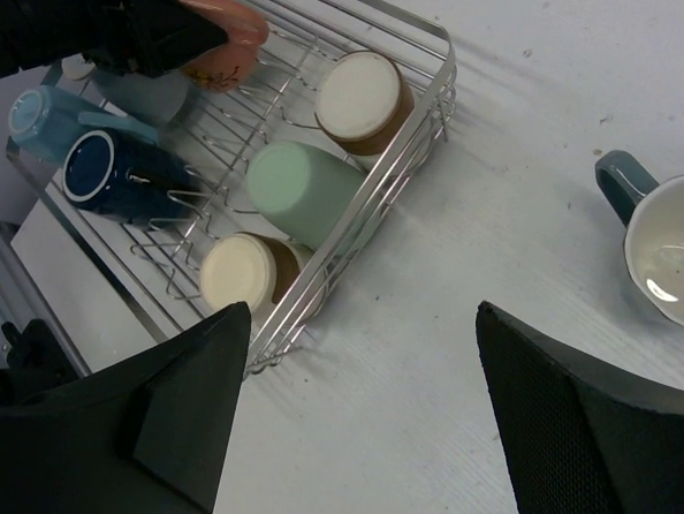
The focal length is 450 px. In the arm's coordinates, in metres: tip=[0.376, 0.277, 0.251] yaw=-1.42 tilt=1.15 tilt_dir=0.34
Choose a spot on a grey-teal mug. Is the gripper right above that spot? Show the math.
Grey-teal mug: at (678, 249)
Going straight down, the gripper lands at: (480, 330)
Gap right in the picture ~ 0.140 m
Gap up in the picture ~ 0.052 m
Picture right, in the arm's axes = (cos(yaw), sin(yaw)) = (cos(-1.42), sin(-1.42)) = (0.150, -0.989)
Picture up, in the arm's axes = (-sin(yaw), cos(yaw)) = (0.989, 0.150)
Move = gap right * picture right + gap up * picture up = 0.140 * (0.150, -0.989) + 0.052 * (0.989, 0.150) = (0.072, -0.131) m
Target = tip + move = (0.376, 0.277) + (0.072, -0.131) = (0.448, 0.146) m
Distance to move = sqrt(0.072**2 + (-0.131)**2) = 0.149 m
Lined up (within 0.02 m)? 0.149 >= 0.02, so no
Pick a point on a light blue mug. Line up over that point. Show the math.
Light blue mug: at (45, 116)
Going straight down, the gripper lands at: (480, 330)
Gap right in the picture ~ -0.365 m
Gap up in the picture ~ 0.197 m
Picture right, in the arm's axes = (cos(yaw), sin(yaw)) = (cos(-1.42), sin(-1.42)) = (0.150, -0.989)
Picture up, in the arm's axes = (-sin(yaw), cos(yaw)) = (0.989, 0.150)
Move = gap right * picture right + gap up * picture up = -0.365 * (0.150, -0.989) + 0.197 * (0.989, 0.150) = (0.140, 0.391) m
Target = tip + move = (0.376, 0.277) + (0.140, 0.391) = (0.516, 0.668) m
Distance to move = sqrt(0.140**2 + 0.391**2) = 0.415 m
Lined up already (within 0.02 m)? 0.415 >= 0.02, so no
